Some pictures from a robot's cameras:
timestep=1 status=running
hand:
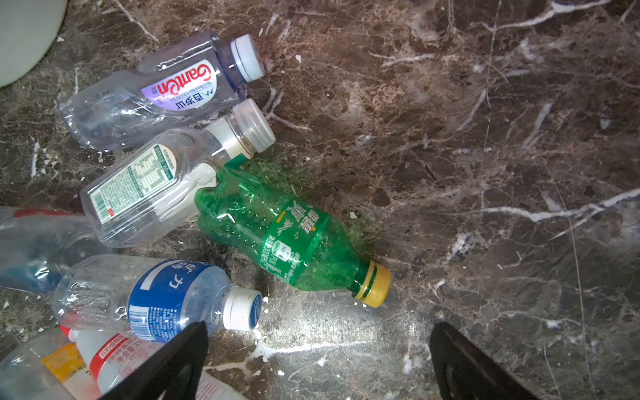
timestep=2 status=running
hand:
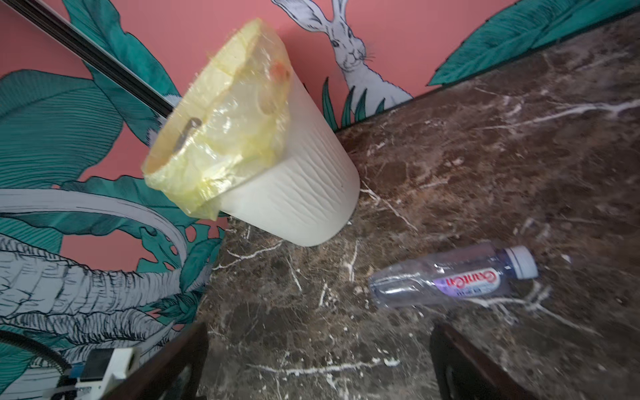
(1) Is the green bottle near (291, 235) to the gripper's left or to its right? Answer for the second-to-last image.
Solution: left
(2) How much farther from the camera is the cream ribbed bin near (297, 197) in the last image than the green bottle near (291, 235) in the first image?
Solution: 18.7cm
